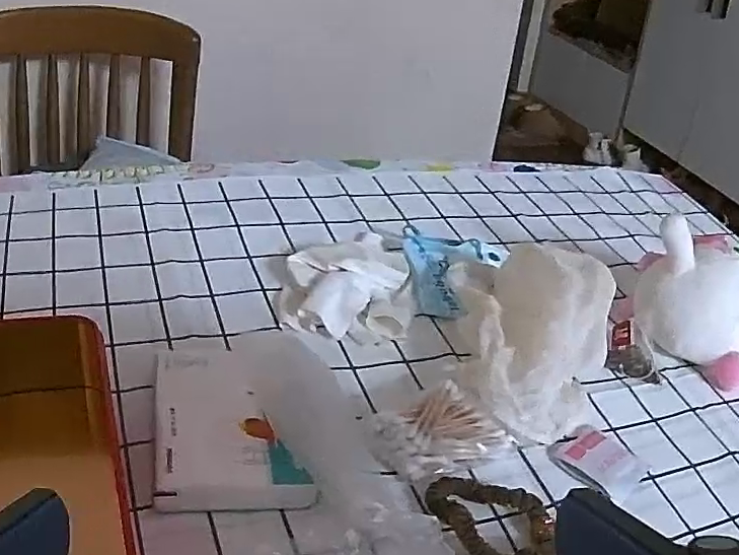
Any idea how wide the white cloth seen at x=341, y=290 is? Around 9.8 centimeters
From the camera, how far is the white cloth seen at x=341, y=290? Around 53.2 centimeters
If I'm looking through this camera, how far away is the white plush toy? Around 50.0 centimeters
